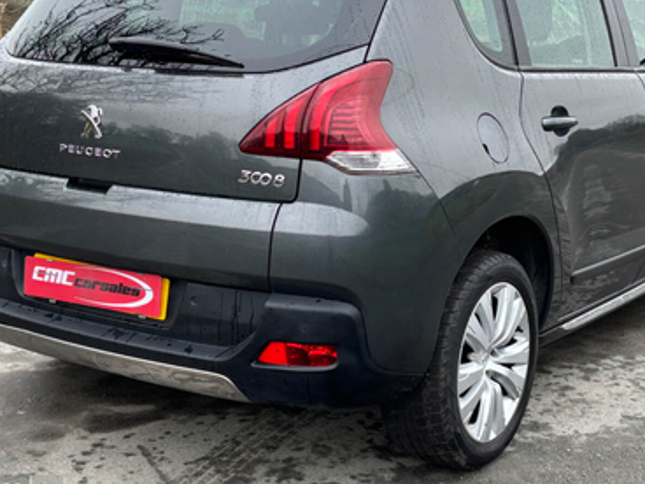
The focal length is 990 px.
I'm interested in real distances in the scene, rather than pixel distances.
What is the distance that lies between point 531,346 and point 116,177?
4.89 feet

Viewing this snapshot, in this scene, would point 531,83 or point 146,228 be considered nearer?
point 146,228

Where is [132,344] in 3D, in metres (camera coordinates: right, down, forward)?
(-0.54, 0.29, 2.83)

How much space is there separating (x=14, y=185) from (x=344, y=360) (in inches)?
45.5

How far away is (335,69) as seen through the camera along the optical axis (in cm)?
267

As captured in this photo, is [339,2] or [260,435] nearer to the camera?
[339,2]

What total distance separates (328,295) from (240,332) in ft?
0.88

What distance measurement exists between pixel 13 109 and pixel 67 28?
310 mm

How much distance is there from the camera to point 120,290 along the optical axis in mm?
2879

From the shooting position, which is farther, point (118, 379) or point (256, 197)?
point (118, 379)

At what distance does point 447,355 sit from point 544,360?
154cm

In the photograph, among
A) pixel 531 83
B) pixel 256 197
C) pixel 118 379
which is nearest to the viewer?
pixel 256 197

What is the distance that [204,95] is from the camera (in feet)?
8.94

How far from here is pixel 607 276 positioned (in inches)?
152

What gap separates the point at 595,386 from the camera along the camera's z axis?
401 centimetres

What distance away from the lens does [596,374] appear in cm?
416

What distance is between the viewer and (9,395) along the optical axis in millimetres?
3809

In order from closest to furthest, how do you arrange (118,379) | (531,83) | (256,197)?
(256,197) < (531,83) < (118,379)

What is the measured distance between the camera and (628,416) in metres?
3.70

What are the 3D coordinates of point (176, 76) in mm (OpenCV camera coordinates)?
(-413, -468, 2794)

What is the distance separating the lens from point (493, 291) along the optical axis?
310cm

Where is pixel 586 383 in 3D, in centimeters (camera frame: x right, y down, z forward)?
(107, 57, 405)

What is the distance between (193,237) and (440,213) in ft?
2.25
